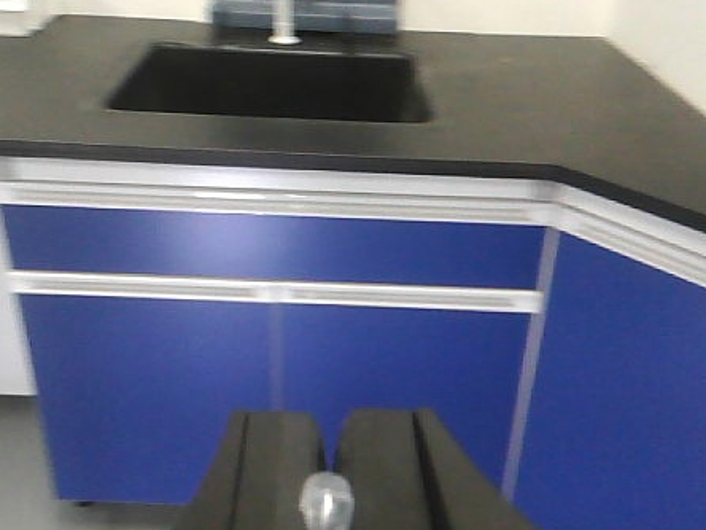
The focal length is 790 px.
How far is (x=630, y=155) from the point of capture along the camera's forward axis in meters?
1.077

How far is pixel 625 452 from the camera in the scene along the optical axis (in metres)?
1.109

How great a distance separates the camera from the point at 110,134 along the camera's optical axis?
3.473 ft

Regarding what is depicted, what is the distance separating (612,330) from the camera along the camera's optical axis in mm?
1064

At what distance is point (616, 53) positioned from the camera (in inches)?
61.22

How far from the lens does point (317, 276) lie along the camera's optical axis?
3.712 ft

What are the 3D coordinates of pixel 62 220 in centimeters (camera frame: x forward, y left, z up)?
(109.1, 40.7, 6.2)

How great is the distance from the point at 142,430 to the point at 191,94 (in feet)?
2.113

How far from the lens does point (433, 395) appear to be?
1224mm

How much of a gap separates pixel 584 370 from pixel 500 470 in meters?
0.268

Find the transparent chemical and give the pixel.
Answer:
[325, 510]

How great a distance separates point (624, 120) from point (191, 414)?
813 mm

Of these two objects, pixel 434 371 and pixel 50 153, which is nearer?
pixel 50 153

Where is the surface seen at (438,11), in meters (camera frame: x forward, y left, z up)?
(1.654, -0.178, 0.531)

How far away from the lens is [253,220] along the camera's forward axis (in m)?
1.090

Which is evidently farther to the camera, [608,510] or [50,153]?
[608,510]

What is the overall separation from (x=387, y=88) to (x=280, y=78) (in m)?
0.204
